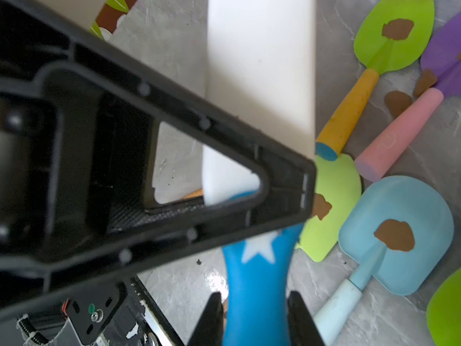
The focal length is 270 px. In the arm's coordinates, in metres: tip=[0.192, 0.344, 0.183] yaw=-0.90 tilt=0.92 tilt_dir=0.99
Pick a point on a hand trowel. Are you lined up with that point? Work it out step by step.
Hand trowel: at (255, 289)
Where the gripper would land, going straight down: (325, 289)
Gap right in the picture: about 0.011 m (measured parallel to the ground, though from here the point appears left of the landing spot)
Gap up in the picture: about 0.007 m
Picture right, in the arm's axes = (cos(yaw), sin(yaw)) = (cos(-0.90), sin(-0.90)) = (0.622, -0.783)
Picture up, in the arm's axes = (-sin(yaw), cos(yaw)) = (0.783, 0.622)
Move = gap right * picture right + gap up * picture up = 0.011 * (0.622, -0.783) + 0.007 * (0.783, 0.622) = (0.012, -0.004) m
New position = tip + move = (0.192, 0.344) + (0.012, -0.004) = (0.204, 0.340) m
Length of the move = sqrt(0.012^2 + (-0.004)^2) = 0.013 m
Lined up (within 0.02 m)? 0.013 < 0.02, so yes
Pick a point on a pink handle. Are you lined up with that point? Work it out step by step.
Pink handle: at (395, 133)
Where the gripper would land, going straight down: (325, 289)
Gap right in the picture: about 0.078 m
Gap up in the picture: about 0.117 m
Picture right, in the arm's axes = (cos(yaw), sin(yaw)) = (cos(-0.90), sin(-0.90)) = (0.622, -0.783)
Picture up, in the arm's axes = (-sin(yaw), cos(yaw)) = (0.783, 0.622)
Move = gap right * picture right + gap up * picture up = 0.078 * (0.622, -0.783) + 0.117 * (0.783, 0.622) = (0.140, 0.012) m
New position = tip + move = (0.192, 0.344) + (0.140, 0.012) = (0.332, 0.356) m
Length of the move = sqrt(0.140^2 + 0.012^2) = 0.141 m
Lined up (within 0.02 m)? 0.141 >= 0.02, so no
